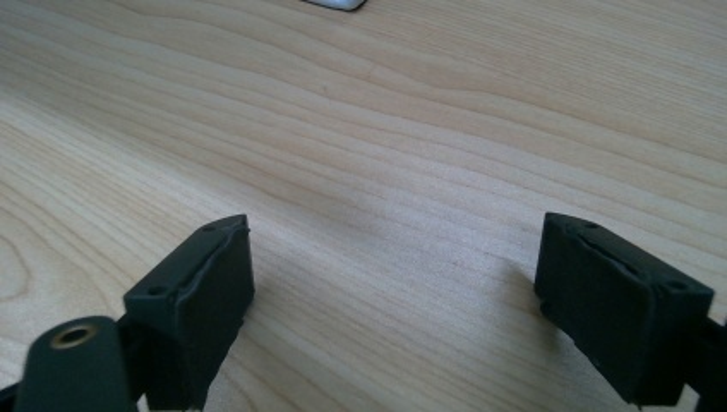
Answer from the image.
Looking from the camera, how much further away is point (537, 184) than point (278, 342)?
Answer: It's 1.0 in deeper.
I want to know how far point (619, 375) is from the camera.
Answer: The depth is 2.6 in.
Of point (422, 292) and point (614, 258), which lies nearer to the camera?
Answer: Point (614, 258) is nearer the lens.
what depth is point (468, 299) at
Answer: The camera is 4.0 in from point (468, 299).
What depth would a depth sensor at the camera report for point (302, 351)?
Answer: I'd say 3.7 in.
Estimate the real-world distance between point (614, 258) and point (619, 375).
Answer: Around 0.8 in, point to point.
